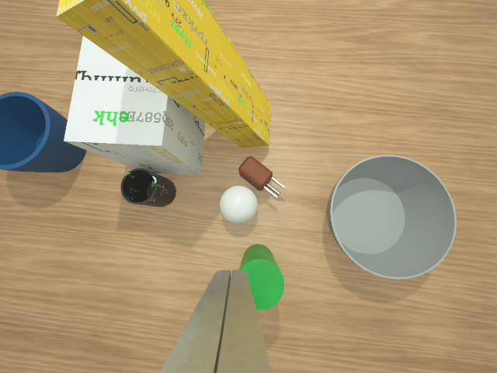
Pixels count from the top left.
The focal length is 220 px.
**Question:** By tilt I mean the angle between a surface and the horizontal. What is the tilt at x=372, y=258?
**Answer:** Roughly 71 degrees

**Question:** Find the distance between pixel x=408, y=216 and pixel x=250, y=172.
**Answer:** Roughly 7.1 inches

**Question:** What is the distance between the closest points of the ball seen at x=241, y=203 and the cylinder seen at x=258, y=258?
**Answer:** Roughly 1.1 inches

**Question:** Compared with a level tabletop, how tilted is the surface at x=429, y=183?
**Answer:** Roughly 81 degrees

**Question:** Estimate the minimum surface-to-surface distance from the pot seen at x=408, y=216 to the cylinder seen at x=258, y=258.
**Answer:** Roughly 2.3 inches

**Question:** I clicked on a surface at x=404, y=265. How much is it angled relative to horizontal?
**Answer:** Roughly 77 degrees

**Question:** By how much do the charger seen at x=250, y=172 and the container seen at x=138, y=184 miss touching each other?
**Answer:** Roughly 3.0 inches

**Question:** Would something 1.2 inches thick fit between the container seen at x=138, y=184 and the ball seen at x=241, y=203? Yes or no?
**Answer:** Yes

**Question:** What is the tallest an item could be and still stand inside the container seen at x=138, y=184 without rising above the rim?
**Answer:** Roughly 1.8 inches

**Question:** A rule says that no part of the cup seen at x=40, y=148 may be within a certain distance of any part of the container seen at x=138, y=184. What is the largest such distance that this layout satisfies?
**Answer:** Roughly 3.1 inches

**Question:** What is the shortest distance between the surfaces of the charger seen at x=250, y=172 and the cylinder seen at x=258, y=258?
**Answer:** Roughly 2.1 inches

